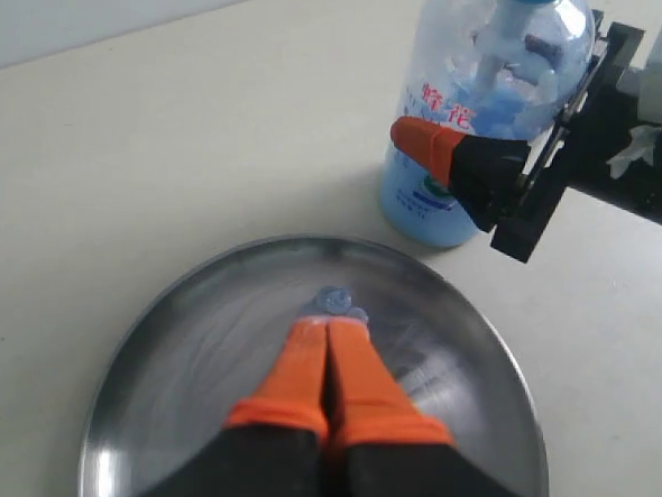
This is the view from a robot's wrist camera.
**how far away is the spot at pixel (x=61, y=62) from the camera in this shot**
45.1 centimeters or so.

**Please determine how far apart the spot at pixel (x=646, y=191) and the spot at pixel (x=61, y=62) are.**
~43.8 centimeters

**How far is the spot at pixel (x=500, y=122) from me, looking through this camera?**
The depth is 25.4 centimeters.

**Tell me whether the spot at pixel (x=144, y=275) is closer to the camera than the spot at pixel (x=646, y=191).**
no

**Kindly provide the distance between the spot at pixel (x=404, y=403) and the spot at pixel (x=500, y=122).**
Somewhere around 19.8 centimeters.

**dist the spot at pixel (x=454, y=282) to the spot at pixel (x=604, y=364)?**
Close to 10.8 centimeters.

**depth of the spot at pixel (x=454, y=282)**
The spot at pixel (x=454, y=282) sits about 39.2 centimeters away.

